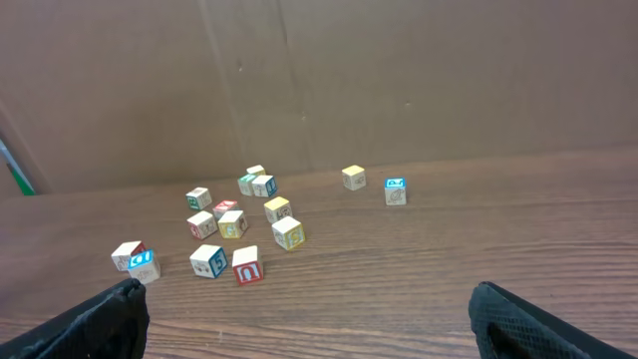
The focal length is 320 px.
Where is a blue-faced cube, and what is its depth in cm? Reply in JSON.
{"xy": [395, 183], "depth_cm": 48.0}
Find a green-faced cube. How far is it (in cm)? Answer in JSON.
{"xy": [197, 197], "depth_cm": 57.8}
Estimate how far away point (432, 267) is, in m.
0.35
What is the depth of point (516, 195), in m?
0.45
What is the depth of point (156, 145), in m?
0.72
